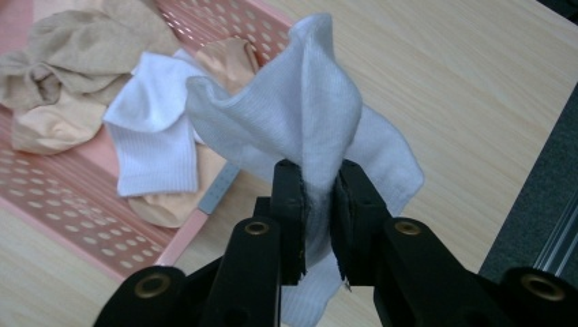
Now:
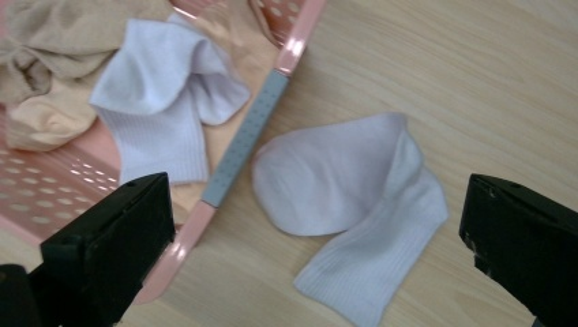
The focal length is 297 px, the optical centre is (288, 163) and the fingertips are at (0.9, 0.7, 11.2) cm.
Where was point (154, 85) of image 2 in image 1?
[158, 108]
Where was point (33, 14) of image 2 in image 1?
[55, 36]
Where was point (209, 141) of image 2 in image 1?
[200, 157]
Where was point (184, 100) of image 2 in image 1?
[183, 121]
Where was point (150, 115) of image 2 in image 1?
[152, 132]
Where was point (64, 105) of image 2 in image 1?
[71, 115]
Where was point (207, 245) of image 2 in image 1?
[191, 248]
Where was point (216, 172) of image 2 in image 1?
[211, 186]
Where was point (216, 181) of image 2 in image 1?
[210, 194]
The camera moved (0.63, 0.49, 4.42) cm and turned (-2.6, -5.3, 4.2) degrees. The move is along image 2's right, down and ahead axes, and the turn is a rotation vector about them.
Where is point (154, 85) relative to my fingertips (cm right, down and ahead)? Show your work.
In image 1: (158, 108)
Lens distortion: small
Corrected for the turn = (158, 108) rotated by (2.6, 5.3, -4.2) degrees = (185, 105)
Shift in x = 185 - 154 = 31 px
Pixels from centre = 185 - 288 = -103 px
Depth = (focal length * move right - pixels from centre * move ahead) / shift = (297 * 0.63 - (-103) * 4.42) / 31 = (187.11 - (-455.26)) / 31 = 642.37 / 31 = 20.7 cm
Right of the camera = (x - centre x) * depth / focal length = (154 - 288) * 20.7 / 297 = -9.3 cm
Down from the camera = (y - centre y) * depth / focal length = (85 - 163) * 20.7 / 297 = -5.4 cm
From the fingertips = (right, down, depth) - fingertips = (-9.3, -5.4, 20.7) - (0.9, 0.7, 11.2) = (-10.2, -6.1, 9.5) cm
Between the fingers? no
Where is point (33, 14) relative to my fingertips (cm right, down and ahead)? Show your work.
In image 1: (55, 36)
Lens distortion: small
Corrected for the turn = (55, 36) rotated by (2.6, 5.3, -4.2) degrees = (84, 45)
Shift in x = 84 - 33 = 51 px
Pixels from centre = 84 - 288 = -204 px
Depth = (focal length * move right - pixels from centre * move ahead) / shift = (297 * 0.63 - (-204) * 4.42) / 51 = (187.11 - (-901.68)) / 51 = 1088.79 / 51 = 21.3 cm
Right of the camera = (x - centre x) * depth / focal length = (33 - 288) * 21.3 / 297 = -18.3 cm
Down from the camera = (y - centre y) * depth / focal length = (14 - 163) * 21.3 / 297 = -10.7 cm
From the fingertips = (right, down, depth) - fingertips = (-18.3, -10.7, 21.3) - (0.9, 0.7, 11.2) = (-19.2, -11.4, 10.1) cm
Between the fingers? no
